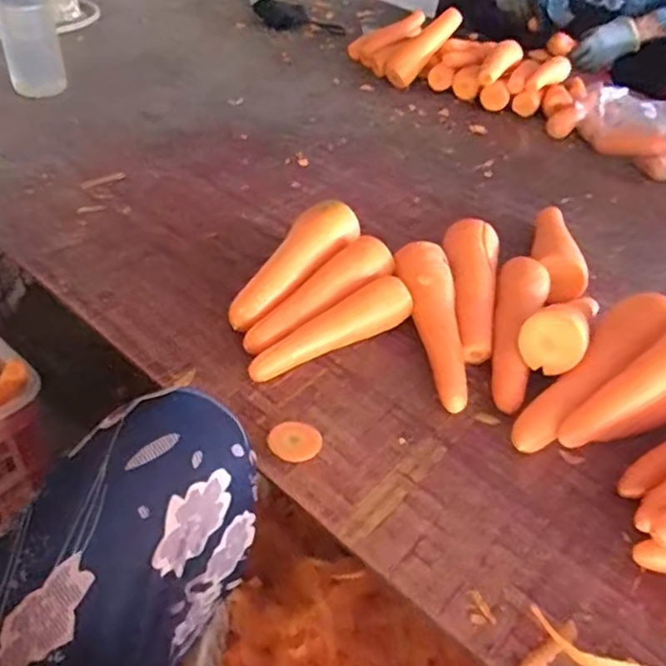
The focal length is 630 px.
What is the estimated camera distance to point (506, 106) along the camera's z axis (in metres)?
1.103

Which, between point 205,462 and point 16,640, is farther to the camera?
point 205,462

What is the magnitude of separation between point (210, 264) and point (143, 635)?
42.5 centimetres

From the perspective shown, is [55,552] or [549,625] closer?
[55,552]

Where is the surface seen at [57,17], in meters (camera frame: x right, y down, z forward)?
(-0.521, -0.595, 1.198)

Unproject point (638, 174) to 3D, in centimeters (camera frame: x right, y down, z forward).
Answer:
(46.6, -24.1, 96.6)

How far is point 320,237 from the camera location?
0.677 metres

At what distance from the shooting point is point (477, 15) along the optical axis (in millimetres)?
1385

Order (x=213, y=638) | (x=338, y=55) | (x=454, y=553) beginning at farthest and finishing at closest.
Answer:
(x=338, y=55) > (x=213, y=638) > (x=454, y=553)

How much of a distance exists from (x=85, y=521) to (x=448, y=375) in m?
0.341

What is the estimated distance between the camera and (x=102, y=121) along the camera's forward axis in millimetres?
978

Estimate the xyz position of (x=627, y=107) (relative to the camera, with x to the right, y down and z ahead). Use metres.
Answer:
(0.480, -0.368, 1.036)

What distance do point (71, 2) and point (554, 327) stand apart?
1208 millimetres

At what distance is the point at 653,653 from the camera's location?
431mm

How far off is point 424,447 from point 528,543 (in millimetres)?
111

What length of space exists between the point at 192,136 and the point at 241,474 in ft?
2.091

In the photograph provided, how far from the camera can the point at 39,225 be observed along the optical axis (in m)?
0.713

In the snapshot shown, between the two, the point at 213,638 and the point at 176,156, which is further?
the point at 176,156

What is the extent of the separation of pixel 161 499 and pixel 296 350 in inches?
8.94

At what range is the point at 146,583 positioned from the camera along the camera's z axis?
1.253 feet

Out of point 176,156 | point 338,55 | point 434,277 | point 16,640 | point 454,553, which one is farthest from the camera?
point 338,55

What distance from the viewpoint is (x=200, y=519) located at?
0.411 m

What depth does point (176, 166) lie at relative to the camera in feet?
2.754
